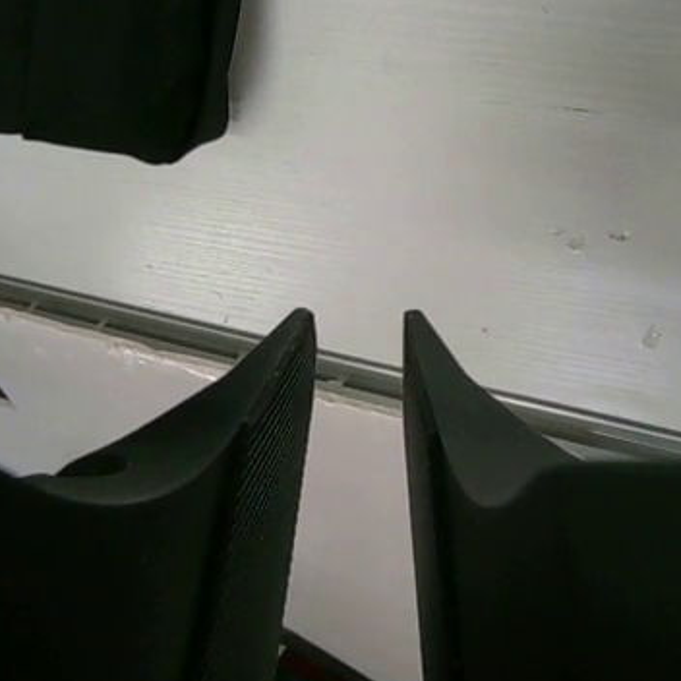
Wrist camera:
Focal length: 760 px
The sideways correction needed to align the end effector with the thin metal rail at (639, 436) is 11.8 centimetres to the right.
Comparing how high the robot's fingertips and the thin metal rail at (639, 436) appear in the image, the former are higher.
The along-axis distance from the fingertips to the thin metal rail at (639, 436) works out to 6.4 centimetres.
